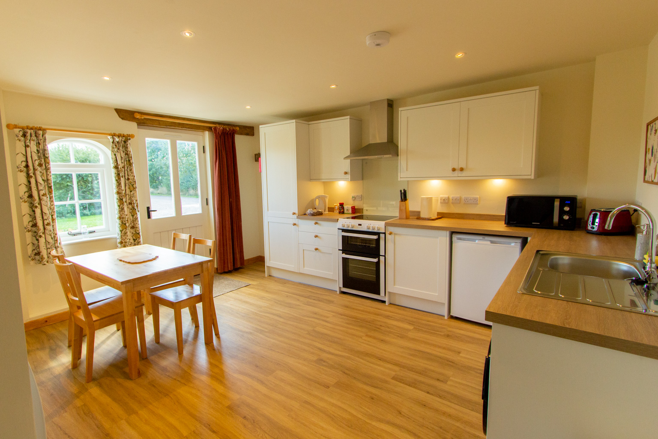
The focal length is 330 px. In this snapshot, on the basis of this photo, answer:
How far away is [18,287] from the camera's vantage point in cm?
51

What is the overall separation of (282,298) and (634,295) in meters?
3.22

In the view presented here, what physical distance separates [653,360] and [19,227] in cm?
459

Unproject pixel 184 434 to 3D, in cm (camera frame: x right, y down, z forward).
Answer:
(-82, 122, 188)

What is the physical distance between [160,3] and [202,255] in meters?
3.89

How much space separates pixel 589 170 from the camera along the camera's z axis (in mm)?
2805

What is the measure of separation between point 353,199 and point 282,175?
1.01m

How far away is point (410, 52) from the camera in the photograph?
242 cm

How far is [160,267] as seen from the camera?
264 cm

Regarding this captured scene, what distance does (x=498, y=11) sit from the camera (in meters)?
1.88

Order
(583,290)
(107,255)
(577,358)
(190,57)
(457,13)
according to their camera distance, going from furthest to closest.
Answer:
(107,255), (190,57), (457,13), (583,290), (577,358)

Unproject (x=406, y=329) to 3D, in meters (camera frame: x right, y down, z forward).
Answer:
(0.72, 1.01, 3.05)

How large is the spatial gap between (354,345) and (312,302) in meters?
1.10

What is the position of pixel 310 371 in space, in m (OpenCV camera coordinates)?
(-0.13, 1.12, 2.44)

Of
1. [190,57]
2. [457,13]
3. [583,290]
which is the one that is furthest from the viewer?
[190,57]

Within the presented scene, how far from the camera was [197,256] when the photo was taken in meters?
3.02

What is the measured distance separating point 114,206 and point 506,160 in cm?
431

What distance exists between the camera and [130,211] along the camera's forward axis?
3988mm

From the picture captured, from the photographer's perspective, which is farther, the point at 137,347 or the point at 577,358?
the point at 137,347

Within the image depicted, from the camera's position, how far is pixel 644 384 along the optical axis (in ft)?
3.31

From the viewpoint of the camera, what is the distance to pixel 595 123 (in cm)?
274

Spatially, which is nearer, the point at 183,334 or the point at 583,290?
the point at 583,290
